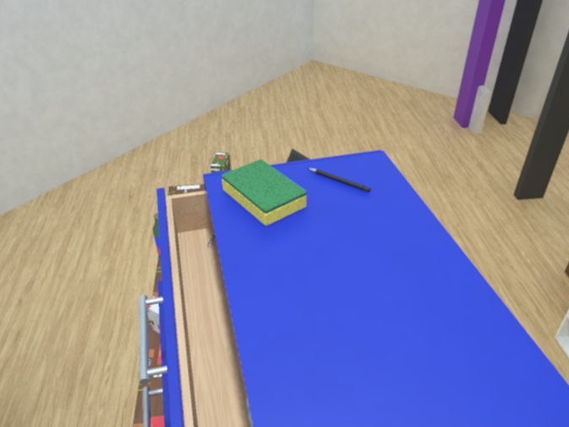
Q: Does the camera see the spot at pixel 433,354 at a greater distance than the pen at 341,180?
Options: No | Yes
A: No
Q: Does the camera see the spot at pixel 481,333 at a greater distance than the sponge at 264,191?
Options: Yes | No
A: No
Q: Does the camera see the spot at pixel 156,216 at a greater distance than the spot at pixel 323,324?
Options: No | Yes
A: Yes
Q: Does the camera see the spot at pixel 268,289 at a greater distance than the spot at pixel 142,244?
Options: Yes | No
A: No
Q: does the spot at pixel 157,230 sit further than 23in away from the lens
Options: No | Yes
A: Yes
